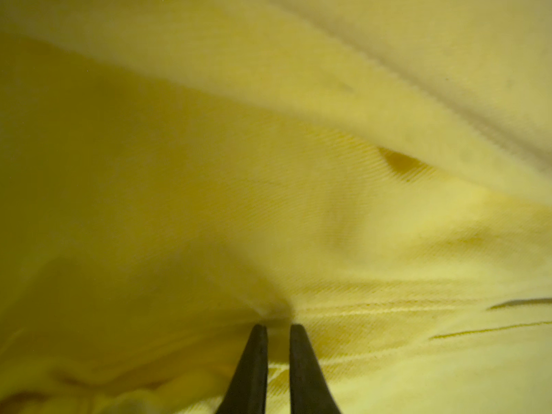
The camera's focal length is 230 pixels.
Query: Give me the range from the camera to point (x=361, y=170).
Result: Roughly 8.0 centimetres.
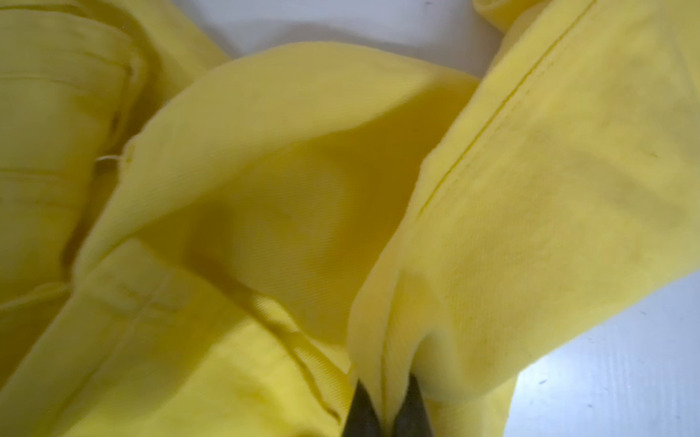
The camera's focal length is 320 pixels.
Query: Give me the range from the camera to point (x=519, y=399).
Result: Roughly 17.0 centimetres.
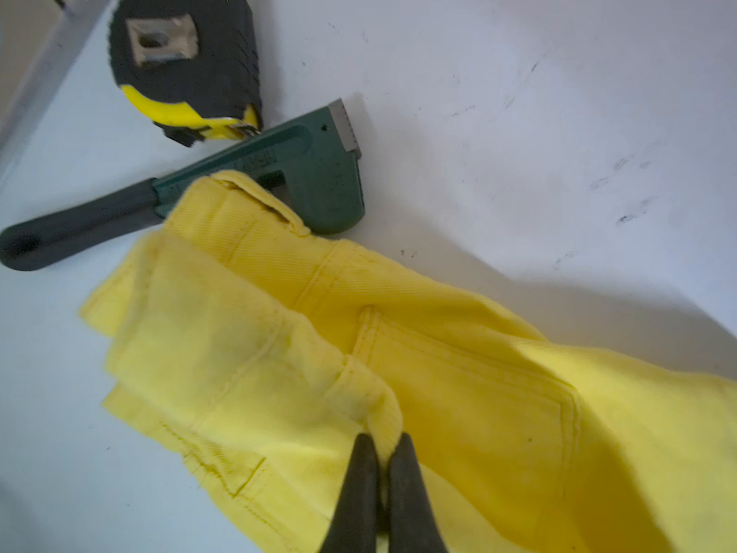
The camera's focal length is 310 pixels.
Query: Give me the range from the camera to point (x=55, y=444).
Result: Roughly 21.2 centimetres.
